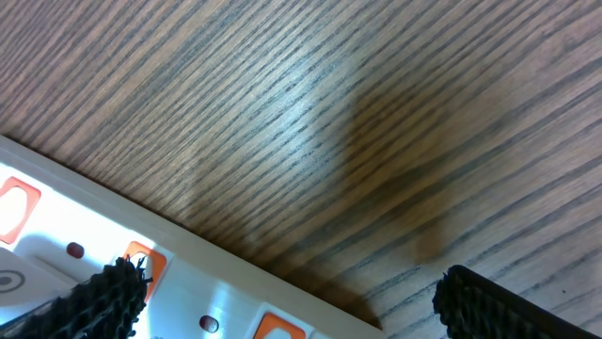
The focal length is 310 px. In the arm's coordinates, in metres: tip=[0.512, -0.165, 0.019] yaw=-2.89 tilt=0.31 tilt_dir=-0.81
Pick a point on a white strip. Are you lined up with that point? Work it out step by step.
White strip: pixel (216, 282)
Going straight down, the gripper lands at: (306, 250)
Offset right in the image: about -0.028 m
Offset up in the image: about -0.004 m
Image right, in the arm's axes = (cos(yaw), sin(yaw)) = (cos(-2.89), sin(-2.89)) = (-0.969, -0.249)
Image up, in the arm's axes = (-sin(yaw), cos(yaw)) = (0.249, -0.969)
Move = offset right * image right + offset up * image up = -0.028 * (-0.969, -0.249) + (-0.004) * (0.249, -0.969) = (0.026, 0.011) m
Target = tip + move = (0.512, -0.165) + (0.026, 0.011) = (0.538, -0.154) m
Length of the move = sqrt(0.026^2 + 0.011^2) = 0.028 m
Lined up (within 0.02 m)? 0.028 >= 0.02, so no
